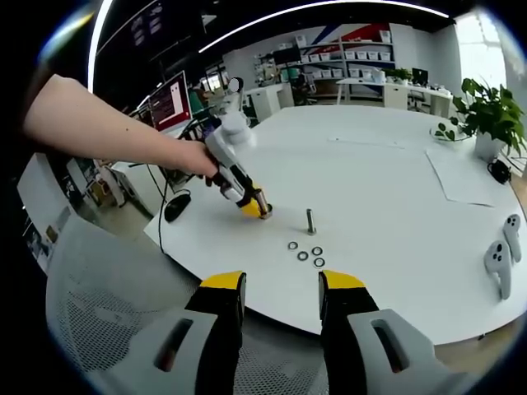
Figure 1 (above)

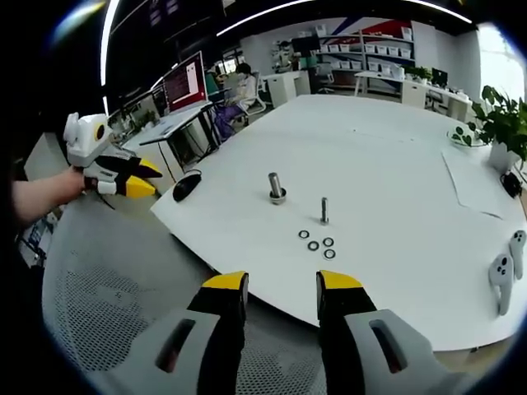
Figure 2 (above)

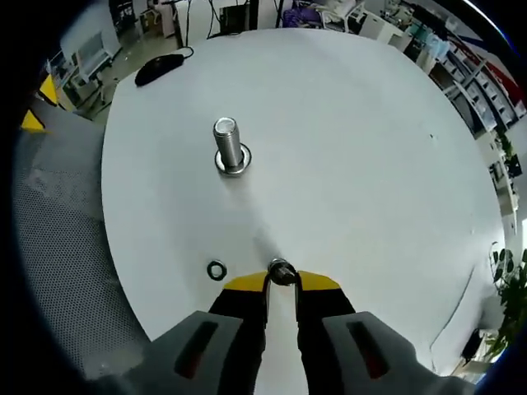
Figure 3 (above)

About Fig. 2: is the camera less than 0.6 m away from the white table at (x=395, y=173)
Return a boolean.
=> True
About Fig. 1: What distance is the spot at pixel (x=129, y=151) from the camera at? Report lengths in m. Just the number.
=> 0.185
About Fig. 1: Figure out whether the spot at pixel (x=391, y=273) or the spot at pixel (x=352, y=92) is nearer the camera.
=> spot at pixel (x=391, y=273)
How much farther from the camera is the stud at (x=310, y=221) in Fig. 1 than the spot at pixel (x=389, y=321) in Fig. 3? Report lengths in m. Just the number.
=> 0.162
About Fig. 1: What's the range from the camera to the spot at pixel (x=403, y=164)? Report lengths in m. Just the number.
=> 0.399
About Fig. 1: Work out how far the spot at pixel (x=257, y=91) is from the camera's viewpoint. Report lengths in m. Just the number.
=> 3.309
